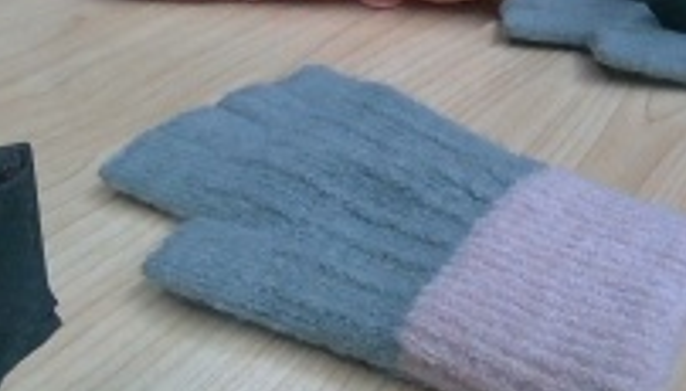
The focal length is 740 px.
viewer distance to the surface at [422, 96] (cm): 26.7
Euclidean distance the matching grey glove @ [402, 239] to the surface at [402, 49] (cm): 13.6
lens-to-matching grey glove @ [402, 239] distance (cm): 18.1
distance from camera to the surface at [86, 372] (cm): 16.2
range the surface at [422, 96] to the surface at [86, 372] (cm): 15.5
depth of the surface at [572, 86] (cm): 27.8
